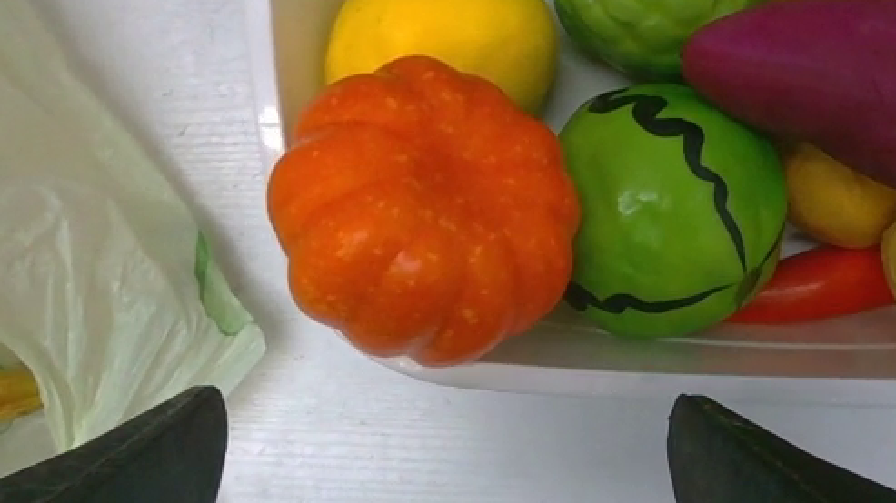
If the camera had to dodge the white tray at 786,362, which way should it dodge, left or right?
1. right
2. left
2
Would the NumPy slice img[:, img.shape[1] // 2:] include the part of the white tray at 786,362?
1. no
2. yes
2
